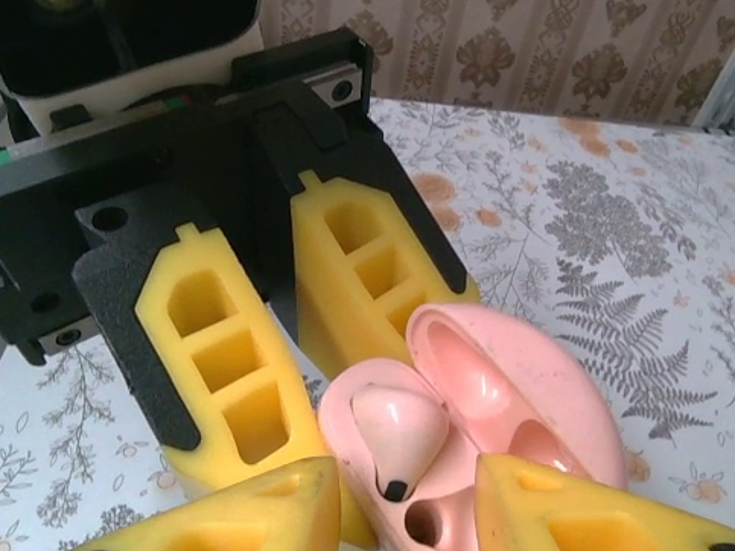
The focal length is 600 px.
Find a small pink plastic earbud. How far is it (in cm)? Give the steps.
Location: (402, 423)
Edges: (370, 448), (448, 422)
Size in the image = √((448 - 370)² + (448 - 422)²) = 82 px
Actual size ≈ 1.3 cm
Depth = focal length × actual size / size in the image = 600 × 1.3 / 82 = 9.5 cm
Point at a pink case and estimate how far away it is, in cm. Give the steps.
Location: (516, 394)
Edges: (376, 532), (564, 352)
Size in the image = √((564 - 376)² + (532 - 352)²) = 260 px
Actual size ≈ 4.2 cm
Depth = focal length × actual size / size in the image = 600 × 4.2 / 260 = 9.7 cm
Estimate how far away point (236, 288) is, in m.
0.105
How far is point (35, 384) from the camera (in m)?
0.320
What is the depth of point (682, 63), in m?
0.709
